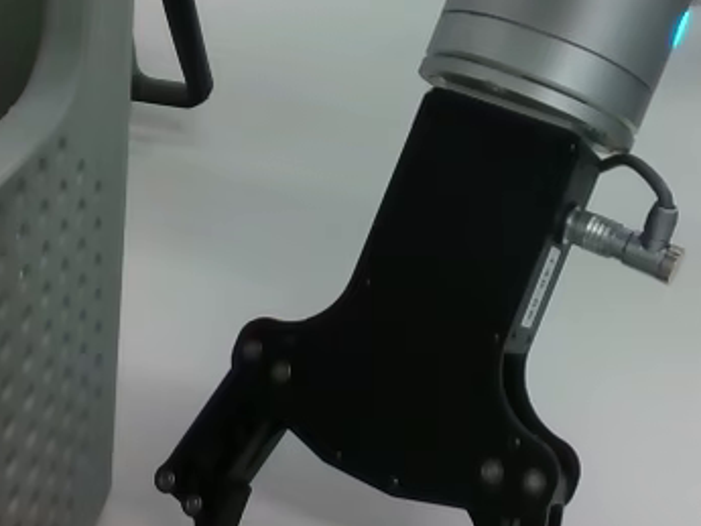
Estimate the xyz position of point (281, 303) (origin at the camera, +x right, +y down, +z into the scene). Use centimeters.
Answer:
(-2.6, 1.5, 47.2)

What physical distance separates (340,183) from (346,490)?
0.659 ft

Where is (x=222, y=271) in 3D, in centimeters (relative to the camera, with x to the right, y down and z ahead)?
(-5.0, 0.3, 48.8)

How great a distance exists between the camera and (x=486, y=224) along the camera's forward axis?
0.881ft

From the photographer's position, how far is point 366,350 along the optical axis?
0.916 ft

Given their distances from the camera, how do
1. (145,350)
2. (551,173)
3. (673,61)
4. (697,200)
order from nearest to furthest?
(551,173)
(145,350)
(697,200)
(673,61)

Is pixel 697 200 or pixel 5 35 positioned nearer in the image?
pixel 5 35

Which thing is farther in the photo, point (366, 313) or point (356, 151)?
point (356, 151)

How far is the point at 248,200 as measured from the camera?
0.537 metres

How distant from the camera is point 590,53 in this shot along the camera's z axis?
10.19 inches

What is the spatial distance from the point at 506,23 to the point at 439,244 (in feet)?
0.165

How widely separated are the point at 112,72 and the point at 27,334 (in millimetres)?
64

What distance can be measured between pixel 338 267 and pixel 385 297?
22.2 centimetres

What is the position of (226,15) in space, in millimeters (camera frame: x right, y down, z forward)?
(-73, -146, 724)

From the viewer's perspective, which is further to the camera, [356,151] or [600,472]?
[356,151]

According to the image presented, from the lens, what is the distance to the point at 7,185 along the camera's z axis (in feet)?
0.782

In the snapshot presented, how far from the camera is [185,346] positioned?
444mm

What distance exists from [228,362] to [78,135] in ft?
0.588

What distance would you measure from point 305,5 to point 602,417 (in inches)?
15.76

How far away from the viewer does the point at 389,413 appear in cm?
27.7

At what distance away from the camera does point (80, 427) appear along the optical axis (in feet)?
1.031

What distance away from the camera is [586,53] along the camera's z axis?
25.9 cm

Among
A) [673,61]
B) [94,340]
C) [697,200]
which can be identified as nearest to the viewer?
[94,340]
